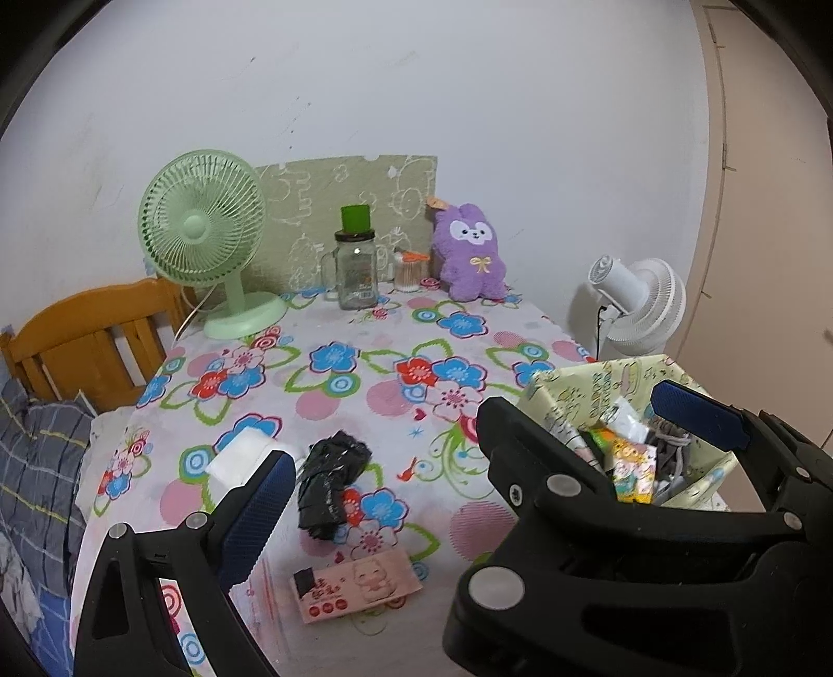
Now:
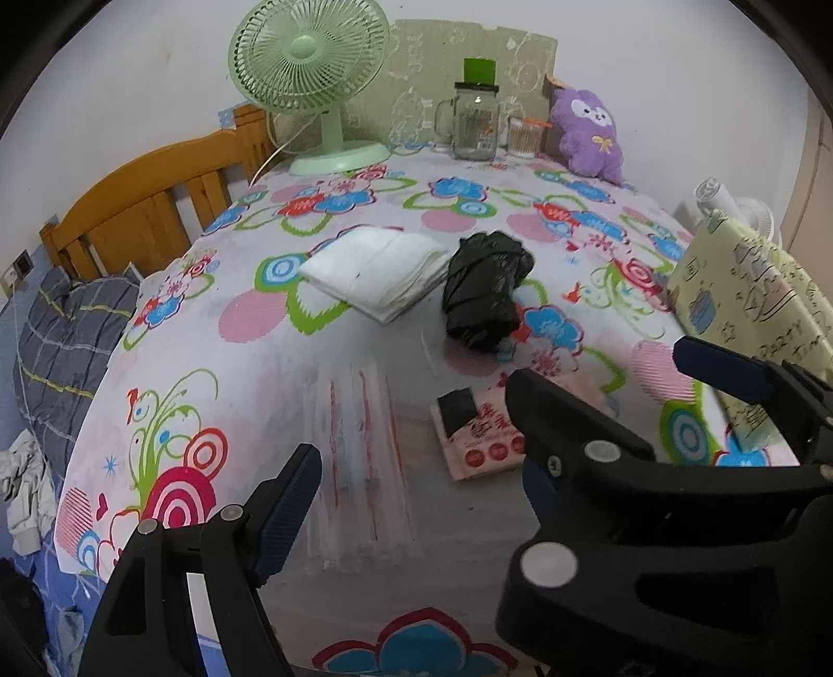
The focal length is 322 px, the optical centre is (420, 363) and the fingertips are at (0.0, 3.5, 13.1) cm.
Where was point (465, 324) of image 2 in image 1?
[306, 524]
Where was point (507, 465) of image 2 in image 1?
[335, 615]
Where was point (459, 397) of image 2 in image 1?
[305, 573]
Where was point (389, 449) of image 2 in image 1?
[266, 606]
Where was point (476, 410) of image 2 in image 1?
[314, 582]
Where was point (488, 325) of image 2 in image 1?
[320, 526]
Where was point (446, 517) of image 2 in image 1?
[302, 643]
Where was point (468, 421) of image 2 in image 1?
[310, 589]
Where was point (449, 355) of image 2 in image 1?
[303, 541]
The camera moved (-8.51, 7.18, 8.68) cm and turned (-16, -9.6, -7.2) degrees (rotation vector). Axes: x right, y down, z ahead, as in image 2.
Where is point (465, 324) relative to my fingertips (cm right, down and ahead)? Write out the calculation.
Same point in image 1: (306, 524)
Lens distortion: too large to triangulate
Depth by eye ≈ 17.3 cm
Right of the camera = (x - centre x) · depth / focal length = (465 - 420) · 17.3 / 322 = 2.4 cm
Down from the camera = (y - centre y) · depth / focal length = (324 - 363) · 17.3 / 322 = -2.1 cm
From the fingertips = (right, down, depth) - fingertips = (2.4, -2.1, 17.3) - (0.0, 3.5, 13.1) = (2.4, -5.6, 4.2) cm
Would the fingertips close on that exact spot? no
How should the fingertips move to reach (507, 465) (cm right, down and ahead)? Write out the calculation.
Same point in image 1: (335, 615)
Lens distortion: too large to triangulate
Depth by eye ≈ 13.3 cm
Right of the camera ≈ 3.9 cm
Down from the camera ≈ 4.5 cm
From the fingertips = (right, down, depth) - fingertips = (3.9, 4.5, 13.3) - (0.0, 3.5, 13.1) = (3.9, 1.0, 0.2) cm
Would the fingertips close on that exact spot? maybe
